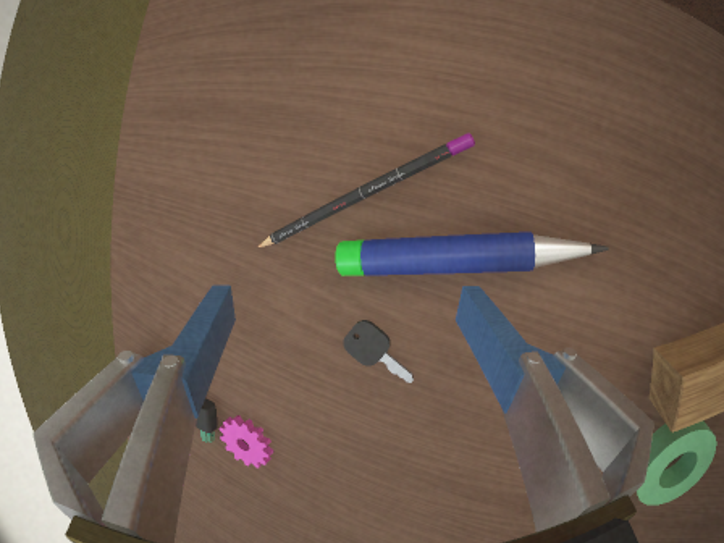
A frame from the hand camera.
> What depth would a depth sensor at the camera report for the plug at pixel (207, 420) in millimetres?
approx. 246 mm
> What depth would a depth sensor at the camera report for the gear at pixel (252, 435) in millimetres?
approx. 239 mm
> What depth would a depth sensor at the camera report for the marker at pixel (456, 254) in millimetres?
approx. 157 mm
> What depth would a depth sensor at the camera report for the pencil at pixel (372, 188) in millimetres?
approx. 174 mm
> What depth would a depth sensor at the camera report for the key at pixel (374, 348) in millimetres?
approx. 197 mm
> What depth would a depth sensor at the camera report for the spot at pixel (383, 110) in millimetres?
approx. 170 mm
